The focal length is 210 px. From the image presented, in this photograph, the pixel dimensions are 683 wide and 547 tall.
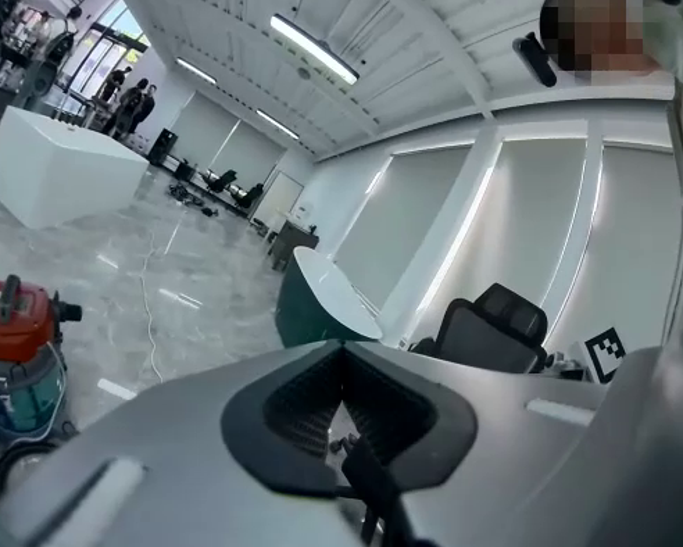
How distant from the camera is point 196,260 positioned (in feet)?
6.318

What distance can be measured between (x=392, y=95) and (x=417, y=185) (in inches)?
51.32

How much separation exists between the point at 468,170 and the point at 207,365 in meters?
2.427

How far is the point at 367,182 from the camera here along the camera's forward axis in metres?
3.101

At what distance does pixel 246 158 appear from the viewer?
4.344 m

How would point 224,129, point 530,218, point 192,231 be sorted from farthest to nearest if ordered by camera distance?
point 224,129
point 192,231
point 530,218

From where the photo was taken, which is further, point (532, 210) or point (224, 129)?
point (224, 129)

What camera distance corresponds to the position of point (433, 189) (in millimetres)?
2105

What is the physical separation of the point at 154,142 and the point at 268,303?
5533mm

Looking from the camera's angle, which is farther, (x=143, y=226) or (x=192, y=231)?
(x=192, y=231)

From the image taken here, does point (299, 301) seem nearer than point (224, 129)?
Yes

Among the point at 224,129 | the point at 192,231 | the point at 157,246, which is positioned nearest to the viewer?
the point at 157,246

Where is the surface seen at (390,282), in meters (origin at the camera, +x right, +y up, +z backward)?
(0.510, -0.099, -2.157)

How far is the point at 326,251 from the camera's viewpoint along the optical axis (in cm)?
323.5

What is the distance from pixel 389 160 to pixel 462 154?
131.7 cm

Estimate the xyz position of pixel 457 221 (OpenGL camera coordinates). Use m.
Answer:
(0.953, 0.404, -1.553)

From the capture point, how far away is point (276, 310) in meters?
1.885

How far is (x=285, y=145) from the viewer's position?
14.794 ft

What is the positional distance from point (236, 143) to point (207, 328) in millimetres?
4788

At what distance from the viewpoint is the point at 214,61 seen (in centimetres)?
276.3

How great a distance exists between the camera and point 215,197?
443.5 cm

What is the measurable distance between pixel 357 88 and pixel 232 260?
300.4cm

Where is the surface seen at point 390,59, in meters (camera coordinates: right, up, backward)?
(0.561, 2.311, -1.546)
